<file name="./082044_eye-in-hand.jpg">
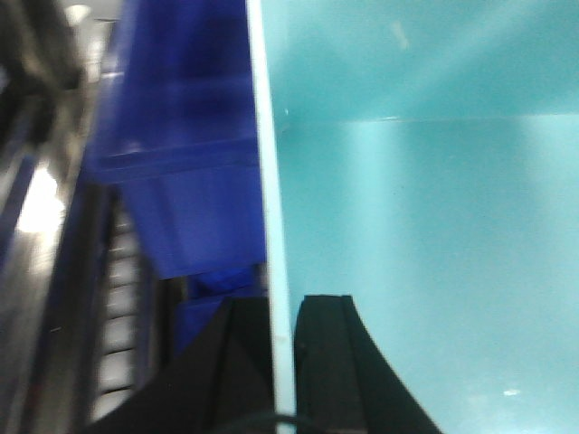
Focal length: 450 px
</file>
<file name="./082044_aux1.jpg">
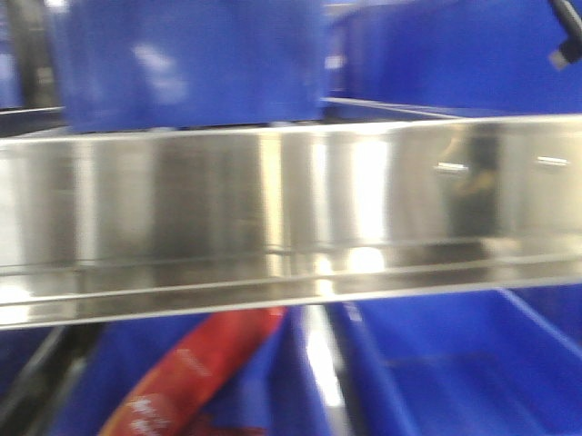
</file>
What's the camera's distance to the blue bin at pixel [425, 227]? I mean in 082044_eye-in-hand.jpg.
8.7 inches
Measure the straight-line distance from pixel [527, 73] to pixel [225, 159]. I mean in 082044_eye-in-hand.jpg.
7.5 inches
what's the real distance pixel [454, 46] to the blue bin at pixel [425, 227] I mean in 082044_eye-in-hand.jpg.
3.9 inches
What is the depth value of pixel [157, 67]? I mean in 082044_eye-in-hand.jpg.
27.2 inches
